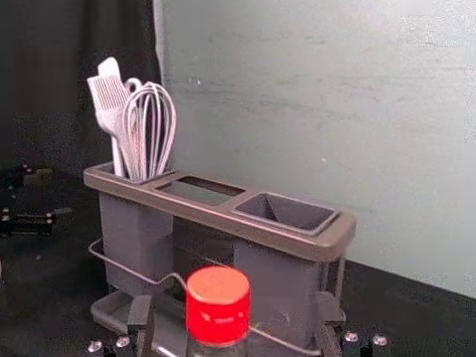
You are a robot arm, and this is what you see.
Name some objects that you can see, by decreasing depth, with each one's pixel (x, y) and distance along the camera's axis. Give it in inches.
- gray utensil holder: [138, 236], 13.6 in
- gray utensil holder: [280, 211], 11.9 in

